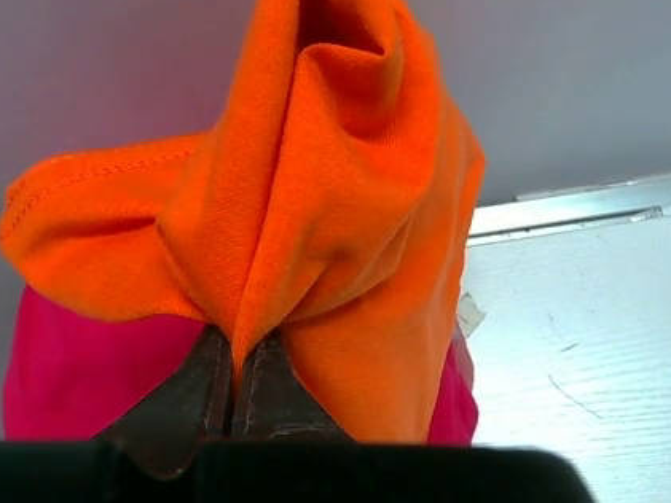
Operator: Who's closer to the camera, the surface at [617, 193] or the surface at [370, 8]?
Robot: surface at [370, 8]
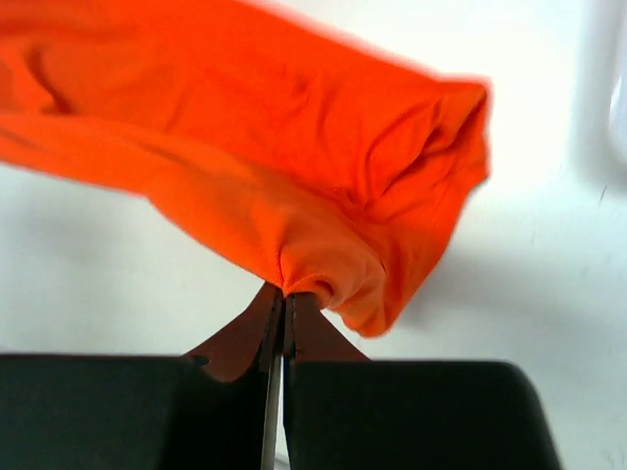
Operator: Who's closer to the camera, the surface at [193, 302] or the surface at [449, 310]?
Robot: surface at [449, 310]
